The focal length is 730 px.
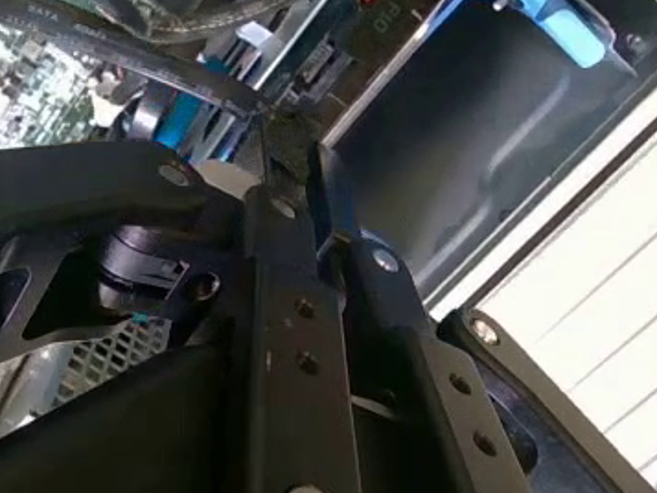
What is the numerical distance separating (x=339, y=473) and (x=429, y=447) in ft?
0.052

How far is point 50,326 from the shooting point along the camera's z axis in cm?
9.6

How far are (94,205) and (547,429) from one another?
0.227 feet

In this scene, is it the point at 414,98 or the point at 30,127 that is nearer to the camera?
the point at 414,98

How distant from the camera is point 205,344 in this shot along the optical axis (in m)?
0.090

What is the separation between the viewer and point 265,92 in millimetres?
180

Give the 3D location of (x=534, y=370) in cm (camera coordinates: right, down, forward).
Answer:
(3.1, 1.9, 11.5)

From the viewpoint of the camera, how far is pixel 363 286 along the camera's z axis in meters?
0.116

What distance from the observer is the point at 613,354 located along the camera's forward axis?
0.408 meters

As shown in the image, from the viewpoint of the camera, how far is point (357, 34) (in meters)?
0.164

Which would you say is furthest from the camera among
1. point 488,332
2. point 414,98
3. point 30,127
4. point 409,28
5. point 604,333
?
point 604,333

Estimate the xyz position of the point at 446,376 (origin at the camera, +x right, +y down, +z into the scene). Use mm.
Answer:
(15, 16, 94)

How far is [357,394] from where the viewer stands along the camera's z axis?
0.347ft

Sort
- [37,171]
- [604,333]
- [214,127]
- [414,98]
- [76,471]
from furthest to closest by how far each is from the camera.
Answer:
[604,333] → [414,98] → [214,127] → [37,171] → [76,471]

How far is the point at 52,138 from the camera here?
1.024ft

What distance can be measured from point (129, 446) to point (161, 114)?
0.152m

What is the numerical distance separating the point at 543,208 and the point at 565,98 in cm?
4.2

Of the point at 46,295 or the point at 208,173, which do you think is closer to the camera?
the point at 46,295

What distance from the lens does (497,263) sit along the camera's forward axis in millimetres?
185

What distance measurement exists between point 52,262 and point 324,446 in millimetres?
44

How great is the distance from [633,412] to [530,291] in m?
0.108

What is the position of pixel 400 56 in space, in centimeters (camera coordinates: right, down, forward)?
(1.7, -4.6, 17.7)

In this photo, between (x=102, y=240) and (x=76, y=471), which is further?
(x=102, y=240)
